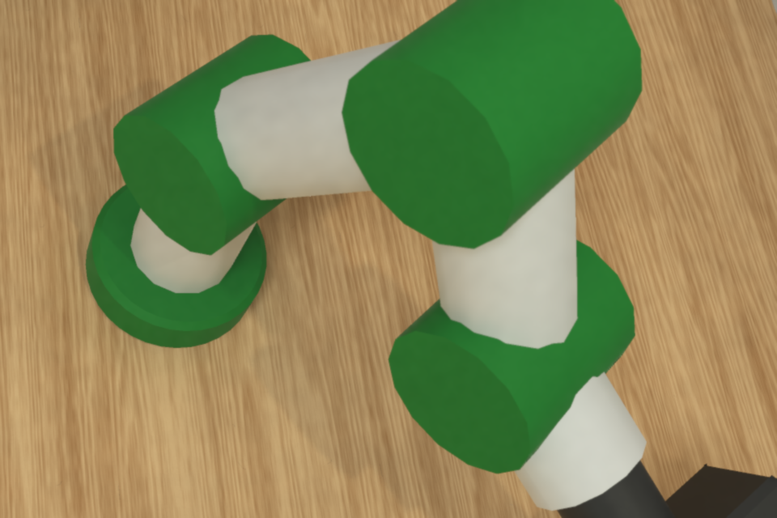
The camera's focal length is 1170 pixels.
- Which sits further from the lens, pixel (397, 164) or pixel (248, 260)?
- pixel (248, 260)
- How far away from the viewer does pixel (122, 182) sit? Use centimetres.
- 72.8 cm
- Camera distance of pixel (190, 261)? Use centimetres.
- 63.5 cm
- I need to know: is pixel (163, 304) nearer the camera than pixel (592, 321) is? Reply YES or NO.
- NO
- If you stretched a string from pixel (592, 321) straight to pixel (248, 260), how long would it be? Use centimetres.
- 25.1 cm
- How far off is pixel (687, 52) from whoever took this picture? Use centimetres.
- 96.2 cm
